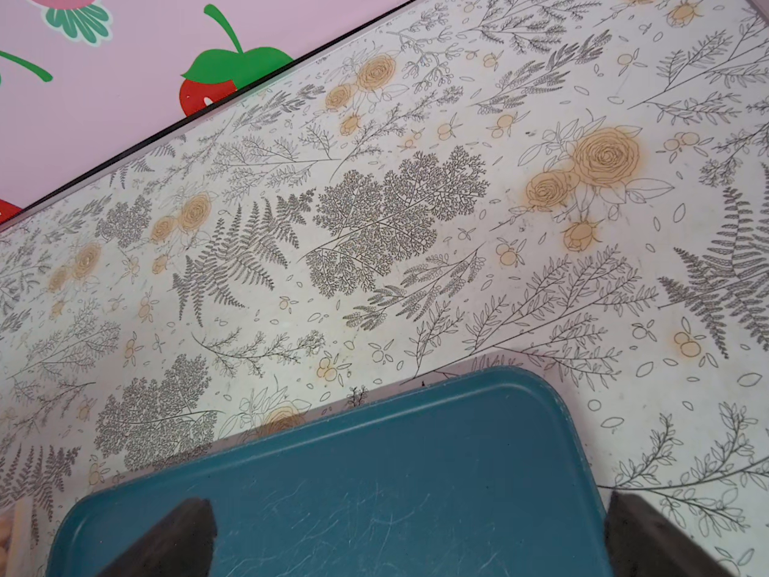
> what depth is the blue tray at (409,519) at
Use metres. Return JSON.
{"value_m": 0.229}
